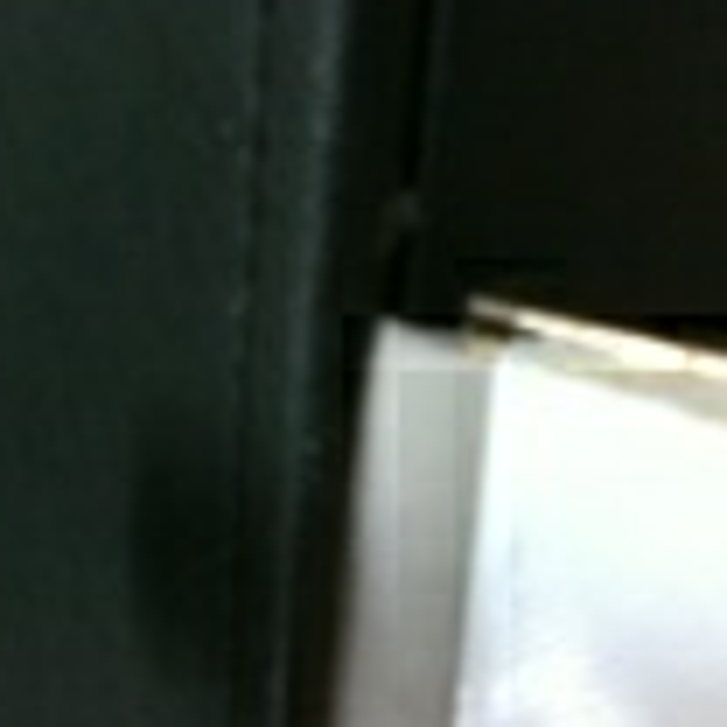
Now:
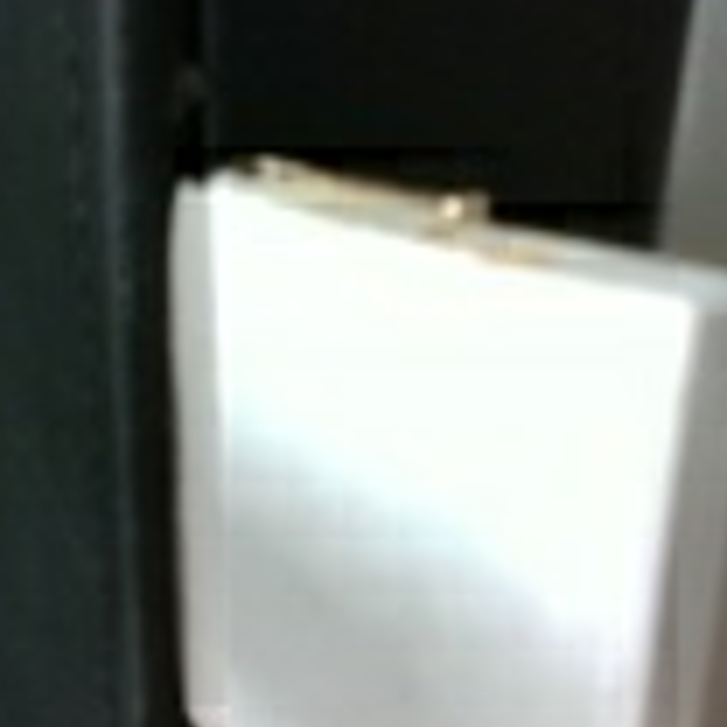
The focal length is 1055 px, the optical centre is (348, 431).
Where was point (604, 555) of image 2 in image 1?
out of view
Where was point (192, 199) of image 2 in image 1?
[397, 346]
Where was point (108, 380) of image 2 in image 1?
[268, 551]
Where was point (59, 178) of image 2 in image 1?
[199, 305]
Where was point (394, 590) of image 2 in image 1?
out of view
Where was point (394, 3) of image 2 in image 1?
[612, 113]
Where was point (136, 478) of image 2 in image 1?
[293, 663]
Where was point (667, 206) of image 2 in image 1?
out of view
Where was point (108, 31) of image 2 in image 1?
[310, 150]
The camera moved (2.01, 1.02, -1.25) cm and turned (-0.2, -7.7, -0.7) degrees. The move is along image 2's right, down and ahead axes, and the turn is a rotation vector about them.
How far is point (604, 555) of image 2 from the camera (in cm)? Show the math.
In image 1: out of view, so can't triangulate
Depth by eye ≈ 4.1 cm
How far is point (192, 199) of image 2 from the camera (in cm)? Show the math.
In image 1: (397, 346)
Lens distortion: small
With the camera's turn undone = (397, 346) rotated by (0.2, 7.7, 0.7) degrees = (542, 342)
Shift in x = 542 - 192 = 350 px
Pixels from centre = 542 - 348 = 194 px
Depth = (focal length · move right - pixels from centre · move ahead) / shift = (1055 · 2.01 - 194 · (-1.25)) / 350 = (2120.55 - (-242.5)) / 350 = 2363.05 / 350 = 6.8 cm
